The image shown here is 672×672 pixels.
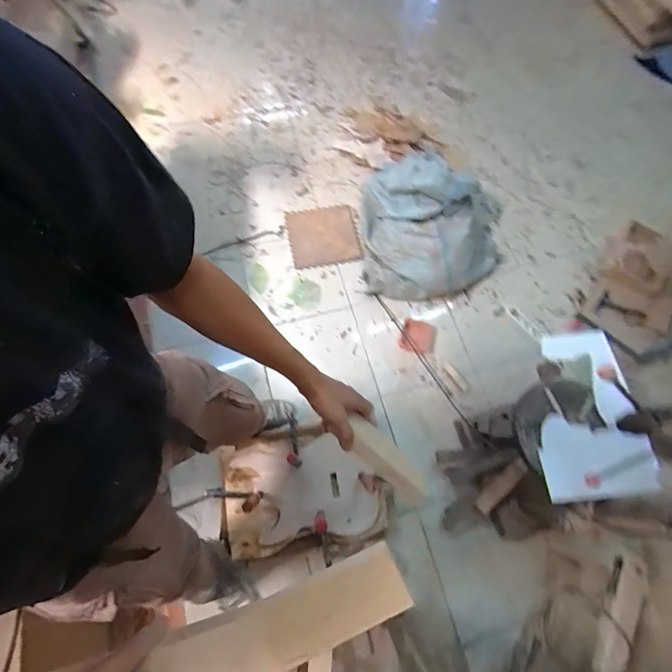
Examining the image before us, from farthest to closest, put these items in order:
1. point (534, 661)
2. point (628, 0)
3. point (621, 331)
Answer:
1. point (628, 0)
2. point (621, 331)
3. point (534, 661)

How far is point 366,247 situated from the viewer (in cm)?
151.6

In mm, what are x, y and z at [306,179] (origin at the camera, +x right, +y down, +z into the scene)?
(-140, -735, 1663)

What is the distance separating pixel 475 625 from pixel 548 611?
0.228 m

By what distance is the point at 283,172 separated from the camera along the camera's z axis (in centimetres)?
166.5

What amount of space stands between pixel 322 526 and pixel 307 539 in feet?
0.380

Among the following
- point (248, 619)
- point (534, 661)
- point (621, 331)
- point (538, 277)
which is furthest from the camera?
point (538, 277)

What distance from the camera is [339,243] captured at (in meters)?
1.571

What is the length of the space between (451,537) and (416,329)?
765 mm

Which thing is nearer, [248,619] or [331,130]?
[248,619]

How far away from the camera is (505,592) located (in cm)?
110.7

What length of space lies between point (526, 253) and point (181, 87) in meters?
1.925

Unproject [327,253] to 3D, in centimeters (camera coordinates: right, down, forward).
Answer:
(-3.8, -36.6, 156.7)

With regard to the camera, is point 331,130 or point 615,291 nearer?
point 615,291

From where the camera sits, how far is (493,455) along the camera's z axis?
3.906ft

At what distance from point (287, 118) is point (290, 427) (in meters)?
1.518

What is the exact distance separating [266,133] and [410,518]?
70.42 inches

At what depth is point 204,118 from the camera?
5.547 feet

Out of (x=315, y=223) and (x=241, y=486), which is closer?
(x=241, y=486)

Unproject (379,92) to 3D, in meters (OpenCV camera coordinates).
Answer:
(0.222, -1.254, 1.821)

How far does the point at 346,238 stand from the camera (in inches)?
62.12

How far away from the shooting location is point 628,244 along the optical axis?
1446 mm

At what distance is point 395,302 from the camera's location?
4.984 ft
